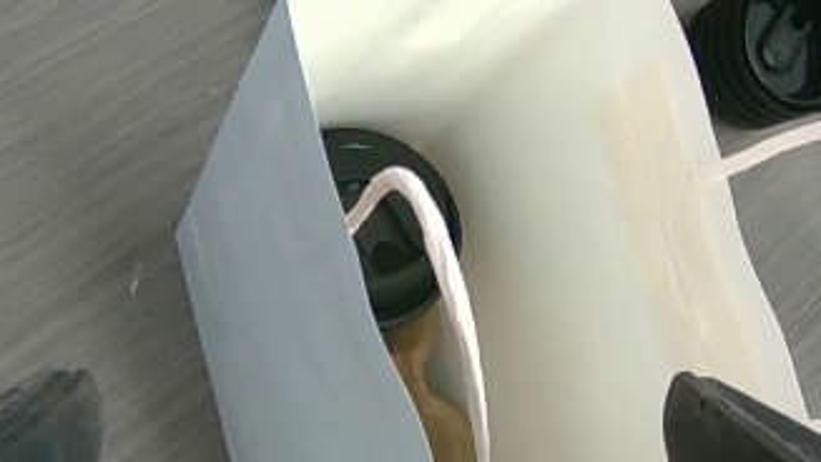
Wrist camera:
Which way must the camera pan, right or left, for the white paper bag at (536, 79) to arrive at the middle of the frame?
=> right
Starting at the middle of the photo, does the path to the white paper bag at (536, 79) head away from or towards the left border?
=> away from
